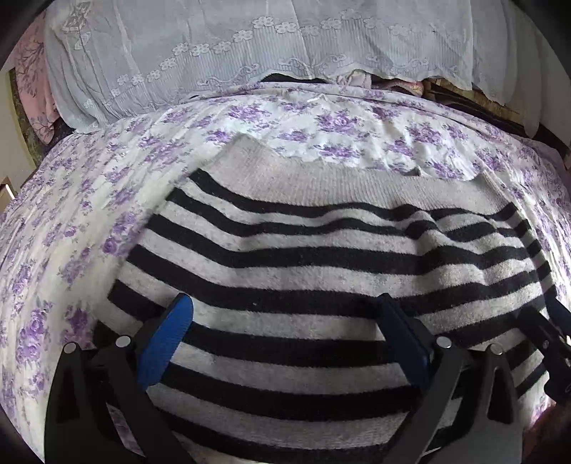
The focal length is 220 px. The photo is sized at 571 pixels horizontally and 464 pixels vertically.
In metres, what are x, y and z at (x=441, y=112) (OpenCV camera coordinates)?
(0.328, -0.253, 0.312)

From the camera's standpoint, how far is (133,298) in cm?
10.6

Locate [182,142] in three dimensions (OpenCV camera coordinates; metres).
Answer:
(-0.145, -0.134, 0.275)

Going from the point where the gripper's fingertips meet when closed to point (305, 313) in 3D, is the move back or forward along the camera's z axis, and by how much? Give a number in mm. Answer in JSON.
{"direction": "back", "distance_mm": 21}

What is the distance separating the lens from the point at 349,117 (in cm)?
32.5

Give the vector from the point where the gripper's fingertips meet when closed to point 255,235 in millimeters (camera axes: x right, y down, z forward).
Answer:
(-19, -35, 27)

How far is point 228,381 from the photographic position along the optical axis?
88 mm

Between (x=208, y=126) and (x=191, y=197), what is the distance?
0.665 feet

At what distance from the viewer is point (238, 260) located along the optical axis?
5.68 inches

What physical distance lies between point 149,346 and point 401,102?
19.89 inches

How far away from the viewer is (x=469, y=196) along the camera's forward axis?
6.89 inches

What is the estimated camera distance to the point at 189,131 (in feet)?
0.99

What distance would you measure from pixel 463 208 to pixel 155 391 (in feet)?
0.90

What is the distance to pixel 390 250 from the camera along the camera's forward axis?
0.13 meters

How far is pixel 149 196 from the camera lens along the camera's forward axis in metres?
0.19

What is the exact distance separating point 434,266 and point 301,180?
13.3 centimetres

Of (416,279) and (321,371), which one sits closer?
(321,371)

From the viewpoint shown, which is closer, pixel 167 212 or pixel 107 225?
pixel 167 212

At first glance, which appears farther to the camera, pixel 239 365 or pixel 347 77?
pixel 347 77

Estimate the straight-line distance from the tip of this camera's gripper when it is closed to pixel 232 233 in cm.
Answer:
6.0

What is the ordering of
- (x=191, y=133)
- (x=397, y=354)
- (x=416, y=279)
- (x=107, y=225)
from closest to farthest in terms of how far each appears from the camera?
1. (x=397, y=354)
2. (x=416, y=279)
3. (x=107, y=225)
4. (x=191, y=133)

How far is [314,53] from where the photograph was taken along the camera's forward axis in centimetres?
40.9

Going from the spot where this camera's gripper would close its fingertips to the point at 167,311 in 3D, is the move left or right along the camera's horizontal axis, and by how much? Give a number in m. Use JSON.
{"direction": "left", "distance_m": 0.053}

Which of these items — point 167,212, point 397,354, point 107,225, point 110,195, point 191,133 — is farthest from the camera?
point 191,133

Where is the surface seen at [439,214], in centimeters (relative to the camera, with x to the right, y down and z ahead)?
(13.7, -1.8, 15.5)
